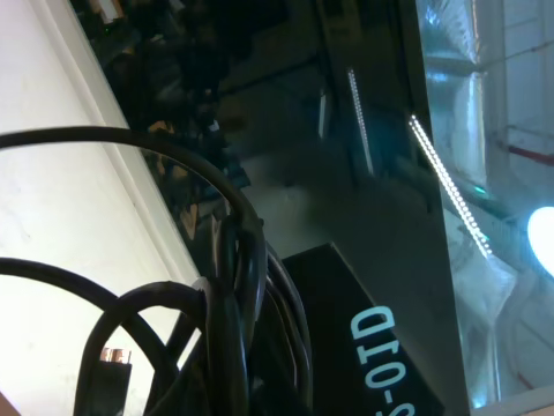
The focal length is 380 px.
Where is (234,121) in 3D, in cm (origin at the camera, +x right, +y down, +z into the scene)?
(-6.6, -13.3, 57.7)

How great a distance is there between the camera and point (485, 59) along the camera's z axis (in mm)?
2131

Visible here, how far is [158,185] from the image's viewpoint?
0.560 meters

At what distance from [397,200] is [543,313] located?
235.2 centimetres

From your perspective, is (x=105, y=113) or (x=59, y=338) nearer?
(x=105, y=113)

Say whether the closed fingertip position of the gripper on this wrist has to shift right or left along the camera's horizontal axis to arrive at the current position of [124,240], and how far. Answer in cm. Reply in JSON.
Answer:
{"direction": "left", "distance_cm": 21.8}

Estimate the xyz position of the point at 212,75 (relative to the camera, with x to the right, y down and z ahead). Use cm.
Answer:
(-9.3, -19.1, 53.4)

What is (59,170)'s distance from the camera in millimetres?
482

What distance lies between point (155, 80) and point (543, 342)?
2.818 m

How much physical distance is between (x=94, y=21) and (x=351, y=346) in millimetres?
708

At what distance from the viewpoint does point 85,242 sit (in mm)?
526

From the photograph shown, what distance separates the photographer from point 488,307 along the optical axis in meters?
2.686

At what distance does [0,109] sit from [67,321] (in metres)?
0.334

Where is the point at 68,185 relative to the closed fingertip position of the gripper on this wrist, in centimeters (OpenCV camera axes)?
(-27.8, -6.5, 39.7)

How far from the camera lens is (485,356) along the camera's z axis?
9.009 feet

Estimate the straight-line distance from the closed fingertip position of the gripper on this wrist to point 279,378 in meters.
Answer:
0.031

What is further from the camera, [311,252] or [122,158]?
[311,252]

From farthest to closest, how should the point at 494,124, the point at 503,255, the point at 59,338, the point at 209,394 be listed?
the point at 503,255, the point at 494,124, the point at 59,338, the point at 209,394

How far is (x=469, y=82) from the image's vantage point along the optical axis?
7.196ft

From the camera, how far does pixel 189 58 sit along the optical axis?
514 mm

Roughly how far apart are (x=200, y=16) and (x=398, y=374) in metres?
0.777

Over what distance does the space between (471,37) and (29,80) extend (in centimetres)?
223.6

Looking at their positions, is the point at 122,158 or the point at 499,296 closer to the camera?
the point at 122,158

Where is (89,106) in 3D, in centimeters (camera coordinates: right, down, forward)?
(-24.3, -13.1, 46.4)

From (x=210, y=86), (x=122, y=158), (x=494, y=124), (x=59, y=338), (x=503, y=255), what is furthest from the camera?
(x=503, y=255)

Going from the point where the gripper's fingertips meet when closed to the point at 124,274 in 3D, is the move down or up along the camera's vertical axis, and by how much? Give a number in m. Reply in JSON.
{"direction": "down", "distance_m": 0.068}

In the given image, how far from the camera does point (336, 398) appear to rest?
0.815 meters
